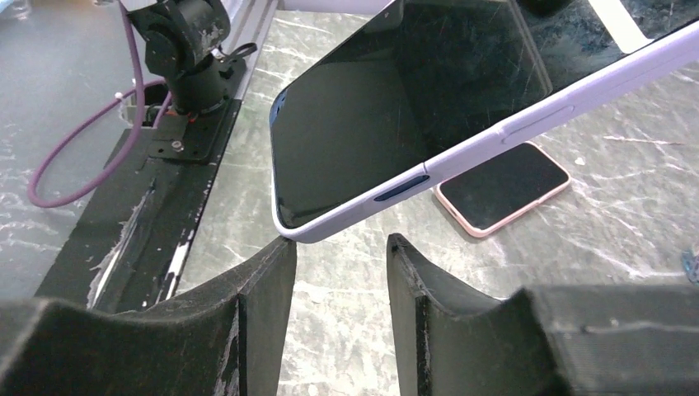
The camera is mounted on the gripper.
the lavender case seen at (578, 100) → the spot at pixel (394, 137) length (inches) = 2.0
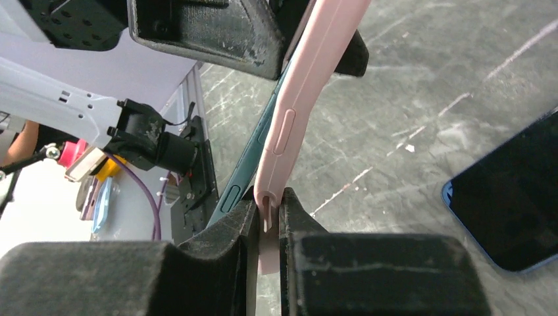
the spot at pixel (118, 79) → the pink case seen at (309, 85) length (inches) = 28.4
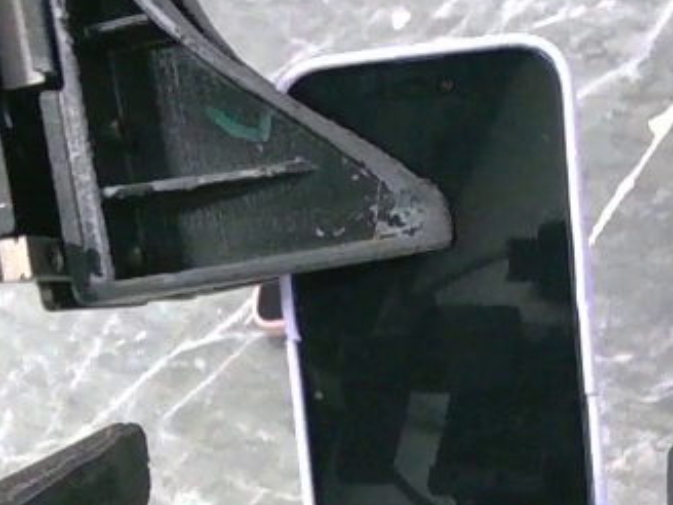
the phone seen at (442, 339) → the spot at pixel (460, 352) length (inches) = 0.2
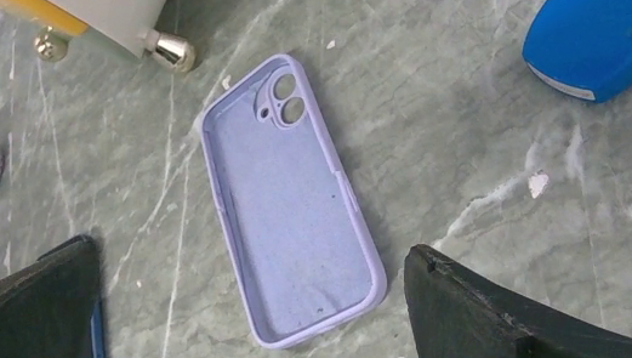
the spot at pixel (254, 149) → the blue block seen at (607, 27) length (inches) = 7.0
